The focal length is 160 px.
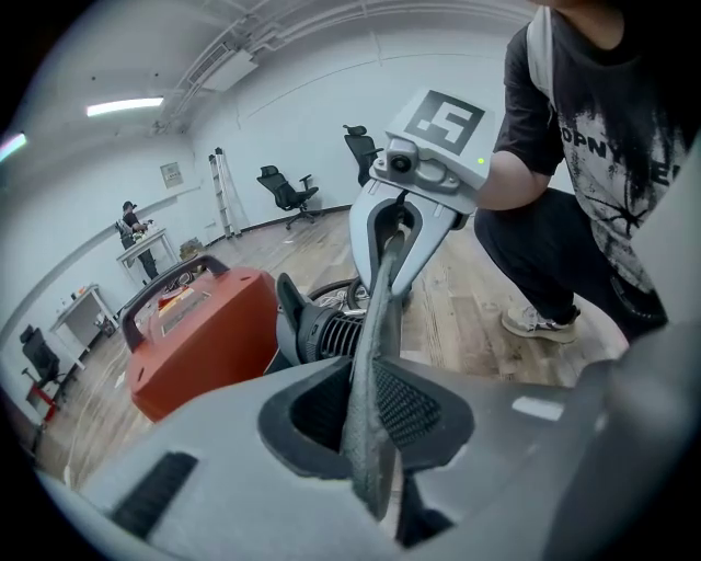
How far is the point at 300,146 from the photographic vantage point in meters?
2.15

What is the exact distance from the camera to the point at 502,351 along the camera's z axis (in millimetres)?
406

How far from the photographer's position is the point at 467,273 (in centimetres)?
75.9

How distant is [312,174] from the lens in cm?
240.0

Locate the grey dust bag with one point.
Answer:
(378, 330)

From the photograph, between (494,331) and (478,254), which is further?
(478,254)

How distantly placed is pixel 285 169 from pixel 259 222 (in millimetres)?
1364

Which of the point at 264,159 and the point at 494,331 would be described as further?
the point at 264,159

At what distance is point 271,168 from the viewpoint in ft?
7.48

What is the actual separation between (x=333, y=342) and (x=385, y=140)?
2.69 m

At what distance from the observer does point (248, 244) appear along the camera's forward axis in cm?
220.3

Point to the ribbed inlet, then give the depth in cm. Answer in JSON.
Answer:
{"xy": [330, 330], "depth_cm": 14.7}

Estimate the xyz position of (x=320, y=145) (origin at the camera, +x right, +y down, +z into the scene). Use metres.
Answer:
(-0.528, -2.052, 2.097)

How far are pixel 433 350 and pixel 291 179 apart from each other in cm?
312.1

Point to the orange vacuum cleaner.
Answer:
(203, 341)

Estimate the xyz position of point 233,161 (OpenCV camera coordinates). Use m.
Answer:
(-2.416, -2.352, 2.449)

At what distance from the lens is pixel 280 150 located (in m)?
2.23

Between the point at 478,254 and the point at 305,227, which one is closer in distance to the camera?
the point at 478,254

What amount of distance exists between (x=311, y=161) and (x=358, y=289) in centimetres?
254.9

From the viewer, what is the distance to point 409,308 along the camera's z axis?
65.9 cm
